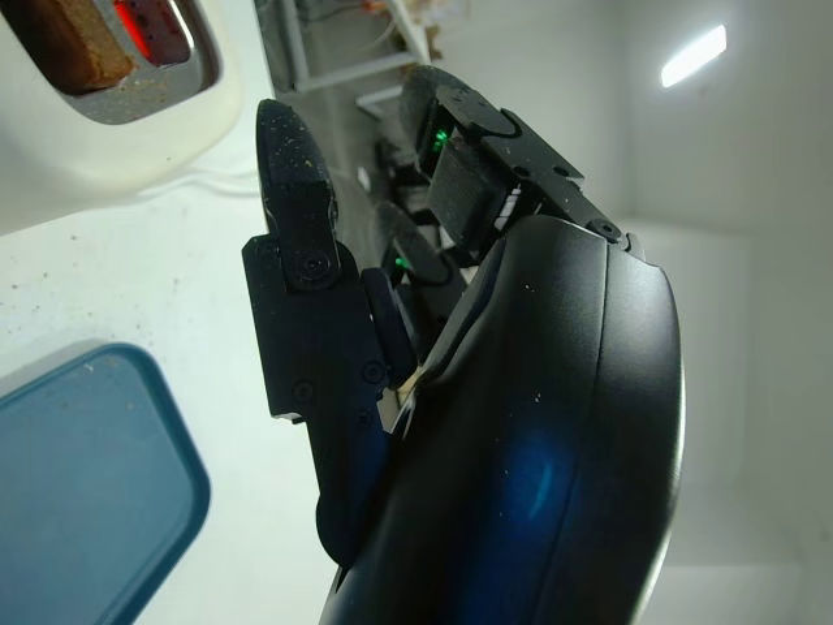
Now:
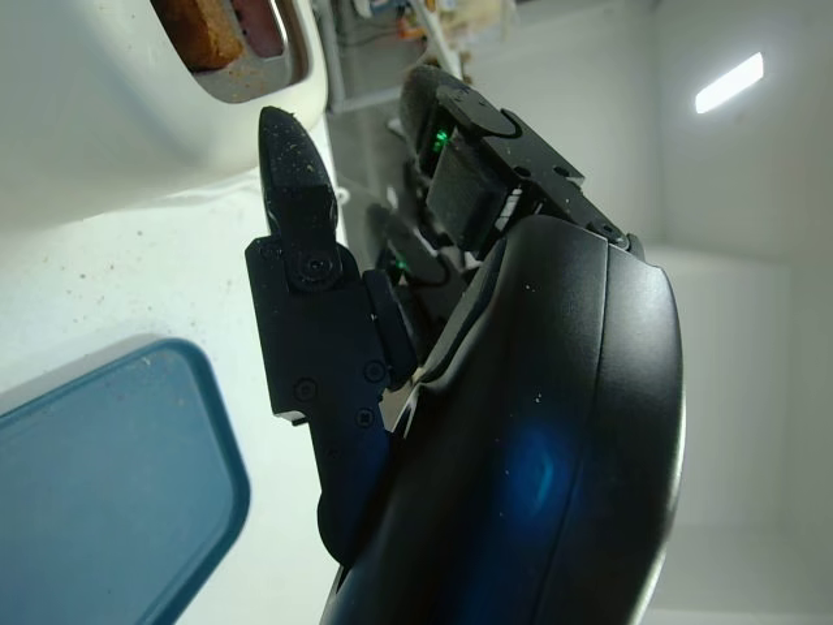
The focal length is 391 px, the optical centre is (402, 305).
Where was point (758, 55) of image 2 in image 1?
[721, 27]
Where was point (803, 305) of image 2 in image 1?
[763, 273]
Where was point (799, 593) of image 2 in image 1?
[765, 545]
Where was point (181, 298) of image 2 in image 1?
[124, 302]
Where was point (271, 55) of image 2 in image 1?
[176, 62]
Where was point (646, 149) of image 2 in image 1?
[614, 123]
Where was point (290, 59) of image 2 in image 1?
[199, 63]
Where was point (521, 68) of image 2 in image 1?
[489, 42]
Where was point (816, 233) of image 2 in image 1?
[776, 203]
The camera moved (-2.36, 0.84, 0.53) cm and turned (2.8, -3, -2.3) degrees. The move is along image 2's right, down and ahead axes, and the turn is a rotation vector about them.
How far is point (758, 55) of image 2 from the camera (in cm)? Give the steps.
Match in image 1: (721, 27)
Lens distortion: too large to triangulate
Depth ≈ 250.1 cm
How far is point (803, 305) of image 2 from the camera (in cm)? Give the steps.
Match in image 1: (763, 273)
Lens distortion: too large to triangulate
Depth ≈ 243.3 cm
